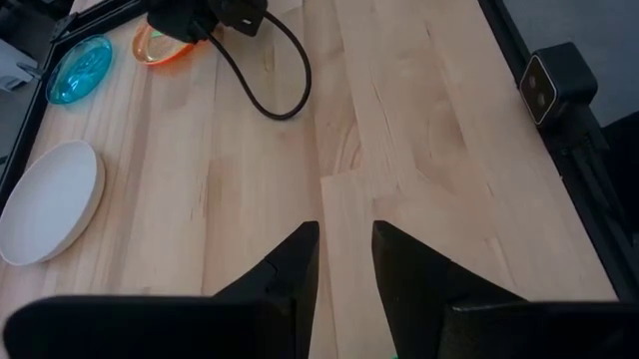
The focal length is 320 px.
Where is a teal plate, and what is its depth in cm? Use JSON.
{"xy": [81, 69], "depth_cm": 60.3}
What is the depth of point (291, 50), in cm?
42.8
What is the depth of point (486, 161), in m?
0.28
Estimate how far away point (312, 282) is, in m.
0.08
